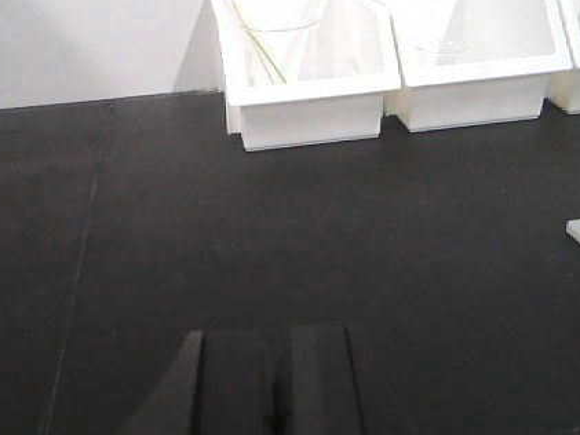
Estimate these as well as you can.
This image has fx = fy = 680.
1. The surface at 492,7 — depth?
0.731 metres.
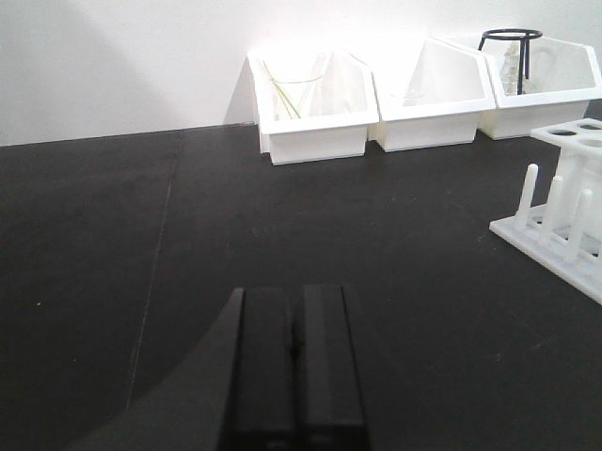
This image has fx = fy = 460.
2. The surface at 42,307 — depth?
0.393 metres.
